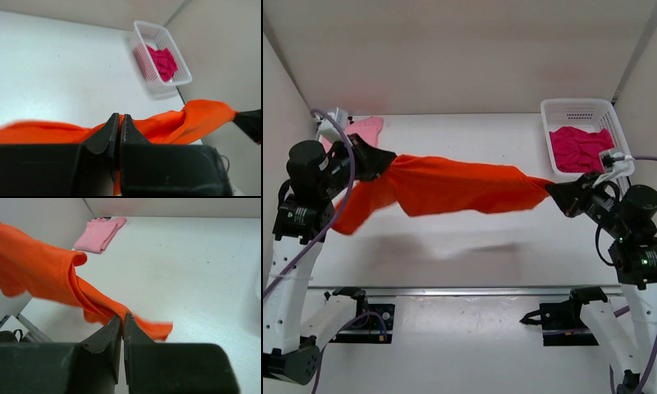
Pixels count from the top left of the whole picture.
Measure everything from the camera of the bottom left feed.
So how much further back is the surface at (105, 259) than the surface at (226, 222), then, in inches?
6.1 inches
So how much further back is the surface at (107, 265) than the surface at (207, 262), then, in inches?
6.9 inches
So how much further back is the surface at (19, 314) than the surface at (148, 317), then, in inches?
10.5 inches
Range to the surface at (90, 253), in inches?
30.3 inches
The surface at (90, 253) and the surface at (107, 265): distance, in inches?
6.1 inches
